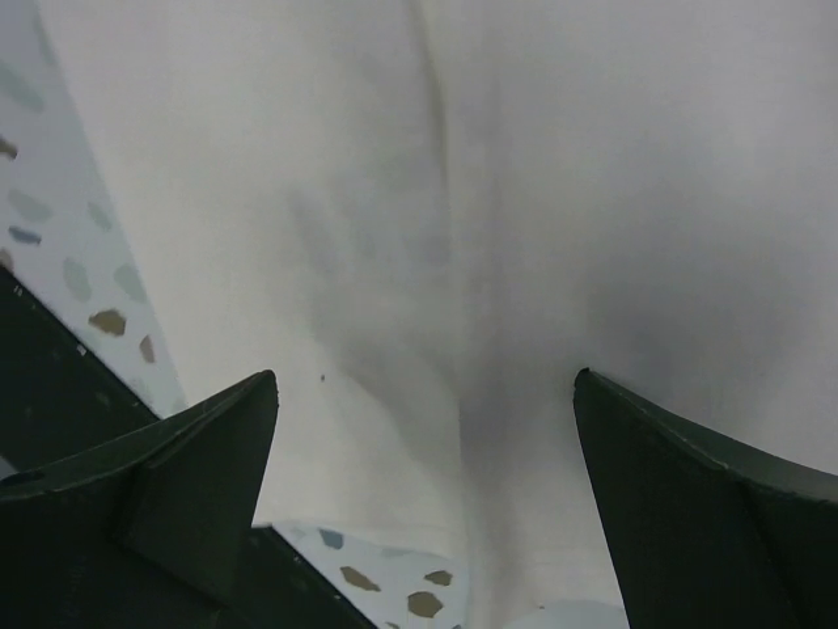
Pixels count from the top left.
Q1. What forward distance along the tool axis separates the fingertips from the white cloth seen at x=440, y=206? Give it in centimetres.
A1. 3.4

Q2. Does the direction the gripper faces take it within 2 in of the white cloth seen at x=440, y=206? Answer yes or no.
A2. Yes

